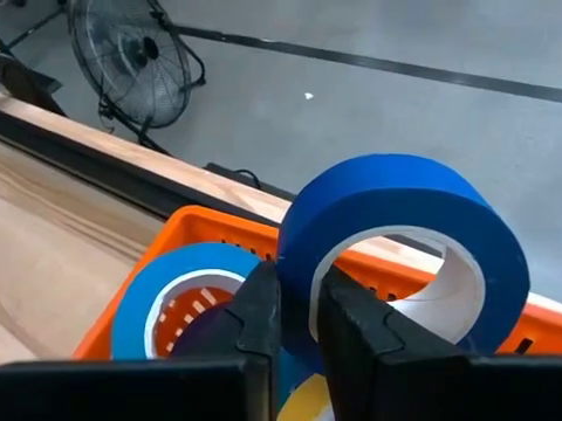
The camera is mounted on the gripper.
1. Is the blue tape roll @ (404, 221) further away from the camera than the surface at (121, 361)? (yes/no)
yes
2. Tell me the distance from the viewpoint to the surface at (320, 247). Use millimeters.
90 mm
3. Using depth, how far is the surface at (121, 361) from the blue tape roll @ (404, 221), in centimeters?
6.8 cm
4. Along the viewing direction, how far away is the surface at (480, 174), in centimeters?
120.1 cm
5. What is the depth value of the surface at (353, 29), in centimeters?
180.5 cm
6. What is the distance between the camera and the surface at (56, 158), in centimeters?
26.5 cm
